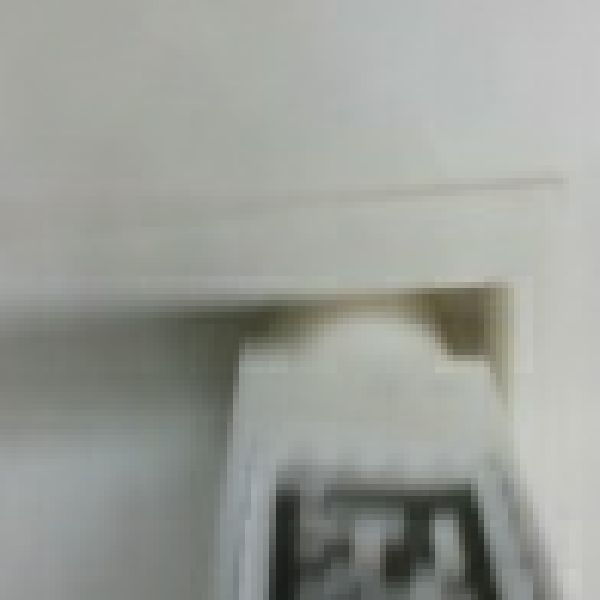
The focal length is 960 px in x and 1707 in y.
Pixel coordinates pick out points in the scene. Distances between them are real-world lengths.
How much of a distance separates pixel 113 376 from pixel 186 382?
0.036 ft

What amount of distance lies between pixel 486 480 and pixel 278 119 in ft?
0.117

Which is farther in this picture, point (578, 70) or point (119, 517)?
point (119, 517)

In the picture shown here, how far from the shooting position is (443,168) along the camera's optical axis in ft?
0.379

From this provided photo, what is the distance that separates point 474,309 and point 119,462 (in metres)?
0.059

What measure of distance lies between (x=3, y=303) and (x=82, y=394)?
0.100ft

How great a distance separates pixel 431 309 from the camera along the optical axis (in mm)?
122

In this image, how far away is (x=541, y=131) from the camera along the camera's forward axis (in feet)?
0.377

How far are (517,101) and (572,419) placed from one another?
0.024 meters

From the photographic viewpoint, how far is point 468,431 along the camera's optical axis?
4.15 inches

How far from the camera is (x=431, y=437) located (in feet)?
0.342

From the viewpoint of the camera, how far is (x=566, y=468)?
0.121m

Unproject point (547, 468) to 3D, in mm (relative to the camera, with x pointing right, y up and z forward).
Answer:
(31, -12, 121)

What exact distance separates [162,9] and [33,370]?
0.048m

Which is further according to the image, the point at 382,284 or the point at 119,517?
the point at 119,517

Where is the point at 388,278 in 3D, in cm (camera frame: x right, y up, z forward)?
(1.1, 0.1, 11.7)

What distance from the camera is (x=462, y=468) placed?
99mm

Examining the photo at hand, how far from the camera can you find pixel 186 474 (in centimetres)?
14.9

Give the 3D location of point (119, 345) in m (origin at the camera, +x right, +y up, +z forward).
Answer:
(-0.027, -0.004, 0.147)

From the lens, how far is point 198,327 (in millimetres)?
146

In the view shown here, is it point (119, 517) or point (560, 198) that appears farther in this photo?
point (119, 517)
